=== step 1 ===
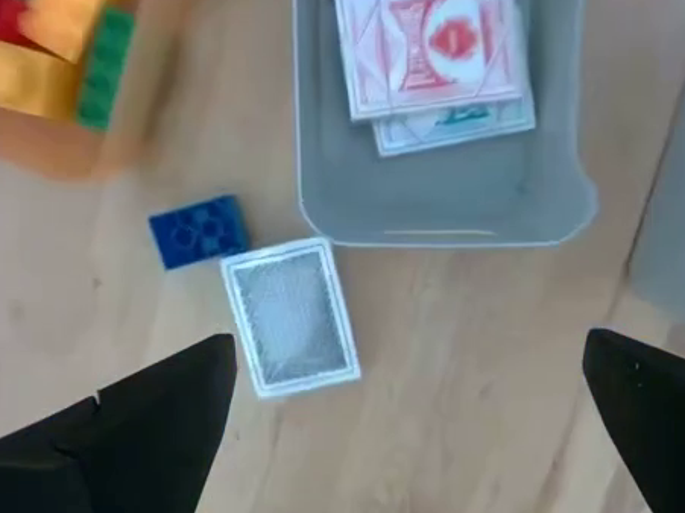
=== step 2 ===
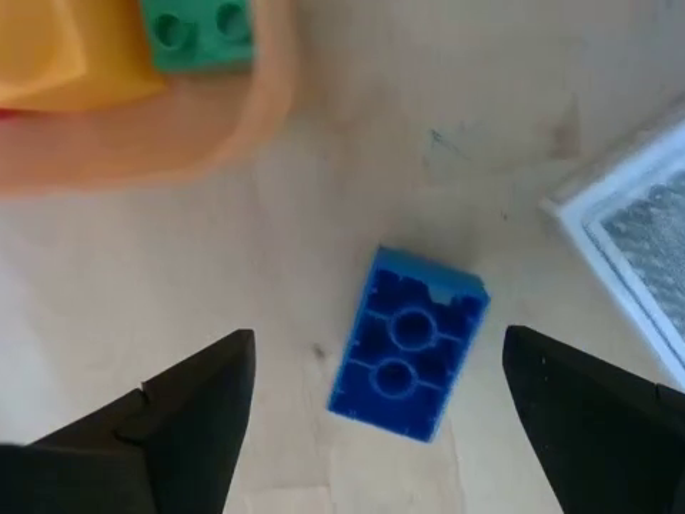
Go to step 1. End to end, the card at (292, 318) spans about 9.5 centimeters.
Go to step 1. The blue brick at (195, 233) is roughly 3.2 centimeters across.
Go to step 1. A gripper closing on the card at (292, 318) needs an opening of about 6.7 centimeters.
